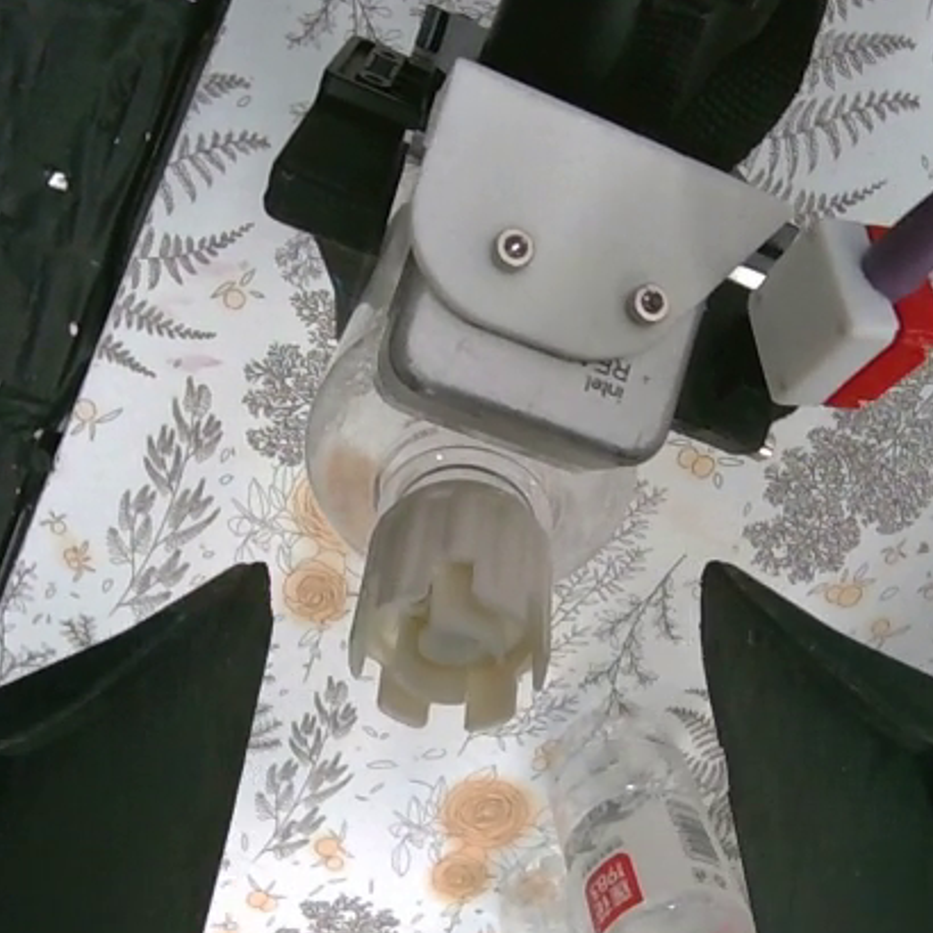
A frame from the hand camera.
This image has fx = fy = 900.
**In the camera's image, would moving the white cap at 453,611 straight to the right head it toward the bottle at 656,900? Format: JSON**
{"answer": "yes"}

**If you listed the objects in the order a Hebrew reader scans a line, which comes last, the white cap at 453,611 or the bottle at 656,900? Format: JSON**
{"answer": "the white cap"}

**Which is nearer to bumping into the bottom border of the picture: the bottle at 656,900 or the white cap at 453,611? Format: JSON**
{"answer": "the bottle"}

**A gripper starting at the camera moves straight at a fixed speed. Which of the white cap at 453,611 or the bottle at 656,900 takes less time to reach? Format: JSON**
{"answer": "the white cap"}

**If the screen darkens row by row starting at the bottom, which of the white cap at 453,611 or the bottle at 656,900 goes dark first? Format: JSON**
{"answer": "the bottle"}

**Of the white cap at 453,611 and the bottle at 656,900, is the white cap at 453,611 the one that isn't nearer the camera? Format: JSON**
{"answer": "no"}

